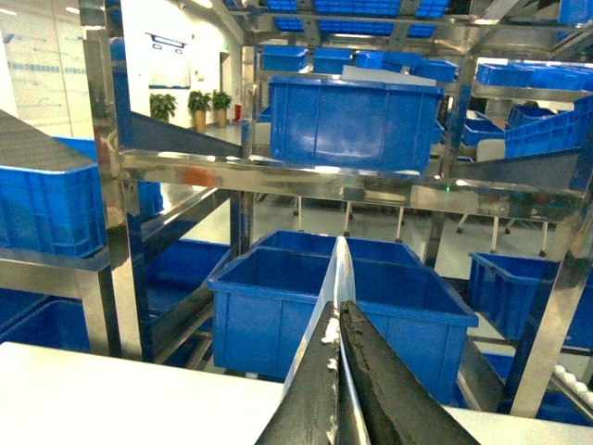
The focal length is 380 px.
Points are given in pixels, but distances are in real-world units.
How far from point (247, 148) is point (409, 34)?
1.824 ft

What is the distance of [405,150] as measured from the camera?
745 millimetres

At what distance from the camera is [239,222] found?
1319 millimetres

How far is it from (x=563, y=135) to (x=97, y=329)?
990 mm

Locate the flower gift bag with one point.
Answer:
[343,269]

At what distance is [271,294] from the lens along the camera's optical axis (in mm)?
656

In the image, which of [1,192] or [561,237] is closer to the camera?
[561,237]

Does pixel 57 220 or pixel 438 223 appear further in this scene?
pixel 438 223

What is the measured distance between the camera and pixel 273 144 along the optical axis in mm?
785

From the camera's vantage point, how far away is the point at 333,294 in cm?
11.2

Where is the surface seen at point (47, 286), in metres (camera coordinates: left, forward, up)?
(0.439, 0.634, -0.093)

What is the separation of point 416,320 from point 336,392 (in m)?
0.61

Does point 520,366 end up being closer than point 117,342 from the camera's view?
Yes

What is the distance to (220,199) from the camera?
3.781 ft

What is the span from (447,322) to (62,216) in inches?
26.81

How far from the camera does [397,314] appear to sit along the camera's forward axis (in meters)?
0.63

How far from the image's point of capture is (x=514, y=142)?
103.2 cm

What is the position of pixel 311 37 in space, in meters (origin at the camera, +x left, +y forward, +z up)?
(-0.020, 1.008, 0.531)
